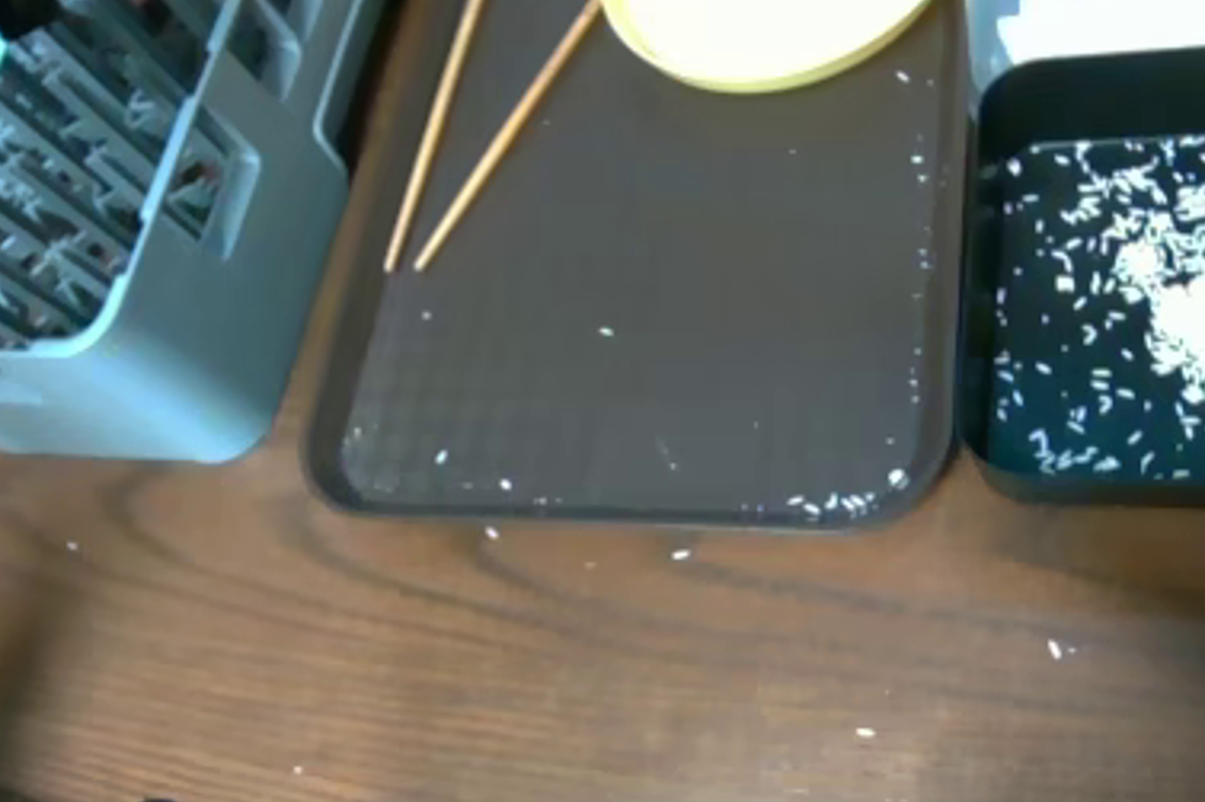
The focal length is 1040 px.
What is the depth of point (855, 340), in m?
0.437
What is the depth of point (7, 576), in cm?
52.9
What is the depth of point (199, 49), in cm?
51.6
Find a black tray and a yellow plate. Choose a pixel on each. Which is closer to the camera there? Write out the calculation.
Black tray: at (1200, 110), depth ≈ 41.8 cm
Yellow plate: at (746, 17), depth ≈ 51.5 cm
Depths: 41.8 < 51.5
Answer: black tray
